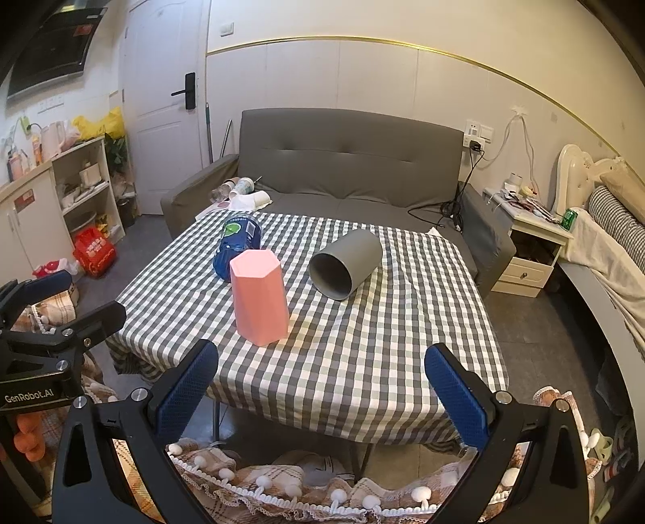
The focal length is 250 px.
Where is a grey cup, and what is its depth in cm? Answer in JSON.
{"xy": [330, 277], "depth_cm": 36.2}
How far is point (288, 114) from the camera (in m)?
1.062
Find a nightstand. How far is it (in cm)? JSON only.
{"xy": [534, 275], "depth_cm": 101.0}
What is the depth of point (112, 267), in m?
1.157
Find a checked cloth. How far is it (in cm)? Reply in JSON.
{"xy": [348, 375], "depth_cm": 24.6}
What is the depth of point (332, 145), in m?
1.102
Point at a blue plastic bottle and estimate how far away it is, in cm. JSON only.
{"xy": [242, 231], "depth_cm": 35.3}
